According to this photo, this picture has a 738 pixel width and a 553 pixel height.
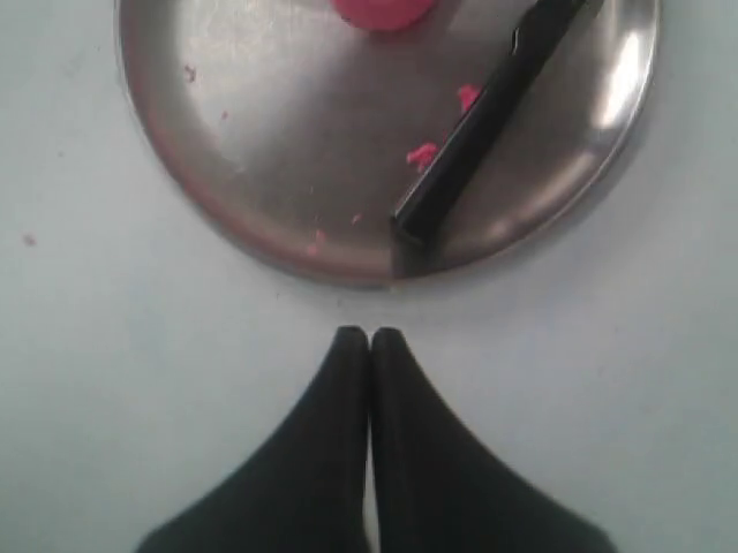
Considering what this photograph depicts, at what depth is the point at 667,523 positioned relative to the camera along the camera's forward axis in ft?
0.897

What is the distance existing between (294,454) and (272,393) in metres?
0.222

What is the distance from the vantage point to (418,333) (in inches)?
11.47

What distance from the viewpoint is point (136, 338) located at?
11.89 inches

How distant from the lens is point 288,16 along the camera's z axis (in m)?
0.300

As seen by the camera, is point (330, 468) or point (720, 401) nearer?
point (330, 468)

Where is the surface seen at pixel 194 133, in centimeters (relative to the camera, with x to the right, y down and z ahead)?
(-8.9, -5.9, 29.2)

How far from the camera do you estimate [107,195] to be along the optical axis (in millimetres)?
311

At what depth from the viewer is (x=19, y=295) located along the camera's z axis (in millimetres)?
309

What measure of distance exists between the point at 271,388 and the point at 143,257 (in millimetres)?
98

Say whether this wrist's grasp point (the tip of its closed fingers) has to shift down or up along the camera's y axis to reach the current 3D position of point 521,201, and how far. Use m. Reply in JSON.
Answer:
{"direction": "up", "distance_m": 0.058}

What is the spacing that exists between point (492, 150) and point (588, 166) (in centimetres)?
4.8

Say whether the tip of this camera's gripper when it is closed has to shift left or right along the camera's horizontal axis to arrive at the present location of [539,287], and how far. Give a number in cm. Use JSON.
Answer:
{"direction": "right", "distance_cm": 8.5}

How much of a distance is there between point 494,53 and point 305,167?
0.370ft

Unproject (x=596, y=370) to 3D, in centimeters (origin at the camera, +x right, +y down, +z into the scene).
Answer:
(11.3, 6.0, 28.3)

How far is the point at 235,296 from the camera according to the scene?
30.0 cm

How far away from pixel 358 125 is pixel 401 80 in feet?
0.107

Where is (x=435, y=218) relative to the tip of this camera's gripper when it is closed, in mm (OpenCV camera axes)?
(32, -49, 163)

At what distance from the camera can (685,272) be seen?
0.284m

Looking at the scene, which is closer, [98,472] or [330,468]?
[330,468]

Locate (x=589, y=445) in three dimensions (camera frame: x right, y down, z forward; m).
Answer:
(0.108, 0.096, 0.280)

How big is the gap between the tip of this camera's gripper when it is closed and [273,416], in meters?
0.187

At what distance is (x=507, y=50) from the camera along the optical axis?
0.955 feet

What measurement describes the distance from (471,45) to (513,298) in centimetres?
13.2

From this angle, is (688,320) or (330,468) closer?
(330,468)
